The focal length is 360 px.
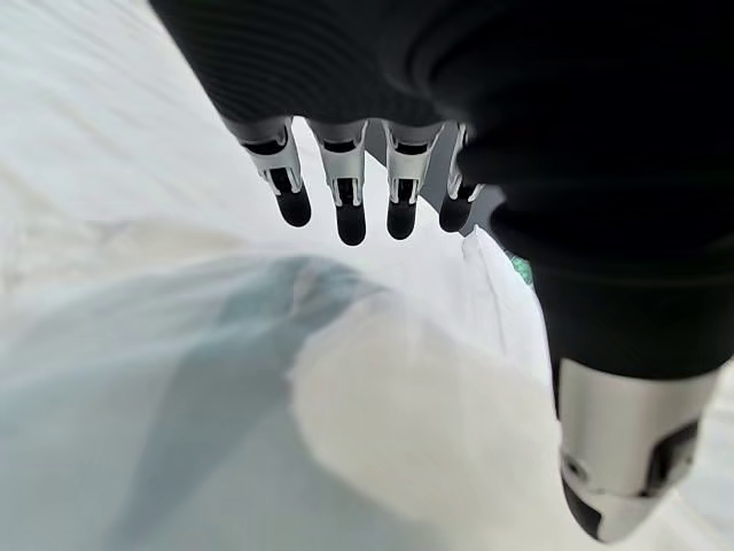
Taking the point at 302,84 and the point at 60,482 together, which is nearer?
the point at 302,84

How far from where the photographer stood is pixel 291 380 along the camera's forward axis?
170 millimetres

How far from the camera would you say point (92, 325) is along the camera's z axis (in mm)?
146

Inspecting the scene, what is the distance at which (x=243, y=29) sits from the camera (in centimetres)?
6.2

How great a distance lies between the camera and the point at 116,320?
0.151 metres

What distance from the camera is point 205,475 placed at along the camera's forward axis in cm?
13.3

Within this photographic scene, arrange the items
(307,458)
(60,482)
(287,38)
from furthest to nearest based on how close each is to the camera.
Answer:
(307,458) → (60,482) → (287,38)

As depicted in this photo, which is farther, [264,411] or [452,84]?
[264,411]

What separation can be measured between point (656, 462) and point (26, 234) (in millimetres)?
233

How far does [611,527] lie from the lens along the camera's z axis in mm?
90

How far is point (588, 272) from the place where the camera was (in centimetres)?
7.8

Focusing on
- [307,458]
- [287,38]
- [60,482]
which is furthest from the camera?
[307,458]

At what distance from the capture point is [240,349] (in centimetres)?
16.7

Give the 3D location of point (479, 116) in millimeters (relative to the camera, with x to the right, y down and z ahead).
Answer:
(23, -39, 79)

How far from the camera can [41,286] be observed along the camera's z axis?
0.146 metres

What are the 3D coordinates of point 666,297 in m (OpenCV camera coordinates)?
(0.056, 0.000, 0.069)

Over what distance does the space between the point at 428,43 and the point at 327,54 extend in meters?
0.022

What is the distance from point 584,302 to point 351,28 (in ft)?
0.207

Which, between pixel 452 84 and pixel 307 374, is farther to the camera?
pixel 307 374

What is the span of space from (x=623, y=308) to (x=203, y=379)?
150mm

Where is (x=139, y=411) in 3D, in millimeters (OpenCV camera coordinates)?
(-89, 43, 135)

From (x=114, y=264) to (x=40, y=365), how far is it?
0.052m
